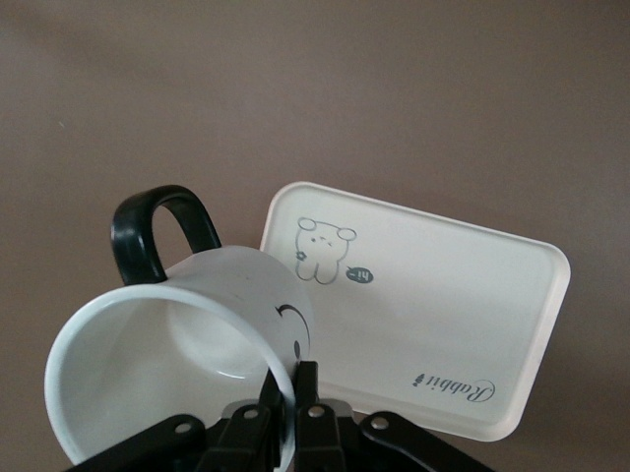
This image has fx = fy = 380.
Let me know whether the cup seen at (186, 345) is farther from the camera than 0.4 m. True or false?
False
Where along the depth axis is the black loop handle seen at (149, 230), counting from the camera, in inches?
5.3 in
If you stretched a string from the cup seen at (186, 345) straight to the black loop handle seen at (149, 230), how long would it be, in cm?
10.4 cm
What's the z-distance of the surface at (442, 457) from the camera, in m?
0.094 m
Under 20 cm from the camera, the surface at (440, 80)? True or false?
False
